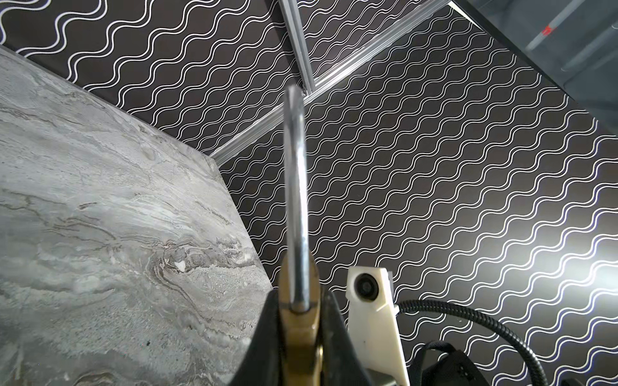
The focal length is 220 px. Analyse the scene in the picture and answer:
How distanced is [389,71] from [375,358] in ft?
2.455

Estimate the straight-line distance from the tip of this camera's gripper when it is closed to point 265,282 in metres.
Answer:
0.525

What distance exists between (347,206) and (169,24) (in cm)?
56.5

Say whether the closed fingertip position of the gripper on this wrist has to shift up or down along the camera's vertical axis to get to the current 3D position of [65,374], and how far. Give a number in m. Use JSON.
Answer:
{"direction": "down", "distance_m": 0.099}

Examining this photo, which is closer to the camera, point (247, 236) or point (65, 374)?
point (65, 374)

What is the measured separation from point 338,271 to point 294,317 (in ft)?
1.947

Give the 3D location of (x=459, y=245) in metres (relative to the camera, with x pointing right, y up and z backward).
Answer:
(0.403, -0.158, -0.556)

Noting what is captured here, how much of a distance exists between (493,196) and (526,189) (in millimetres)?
73

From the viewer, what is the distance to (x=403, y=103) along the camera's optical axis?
2.220 feet

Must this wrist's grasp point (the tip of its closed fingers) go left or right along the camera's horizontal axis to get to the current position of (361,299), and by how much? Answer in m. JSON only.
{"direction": "right", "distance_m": 0.051}

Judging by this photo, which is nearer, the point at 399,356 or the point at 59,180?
the point at 399,356

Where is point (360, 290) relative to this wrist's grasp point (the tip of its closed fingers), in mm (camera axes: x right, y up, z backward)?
(50, -39, -94)

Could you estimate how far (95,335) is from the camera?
0.207 meters

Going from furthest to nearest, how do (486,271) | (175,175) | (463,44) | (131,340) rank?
(463,44) > (486,271) > (175,175) > (131,340)

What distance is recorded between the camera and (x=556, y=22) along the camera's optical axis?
4.809 ft

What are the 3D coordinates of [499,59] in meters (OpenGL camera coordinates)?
(0.581, 0.336, -0.638)

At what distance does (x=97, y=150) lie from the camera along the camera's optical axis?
321 millimetres

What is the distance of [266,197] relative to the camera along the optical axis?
28.23 inches

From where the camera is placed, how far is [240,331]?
0.390m

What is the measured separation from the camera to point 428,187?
0.603 meters

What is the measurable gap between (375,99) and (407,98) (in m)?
0.095

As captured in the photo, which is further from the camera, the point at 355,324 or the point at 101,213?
the point at 101,213

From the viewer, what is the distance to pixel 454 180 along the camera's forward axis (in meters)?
0.591

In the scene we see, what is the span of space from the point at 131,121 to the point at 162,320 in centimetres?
35.9

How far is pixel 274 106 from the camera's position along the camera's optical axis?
73.6cm

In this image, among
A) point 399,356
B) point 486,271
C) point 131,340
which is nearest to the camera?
point 399,356

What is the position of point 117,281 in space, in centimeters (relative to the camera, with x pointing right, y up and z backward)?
(-21.5, -11.0, -24.9)
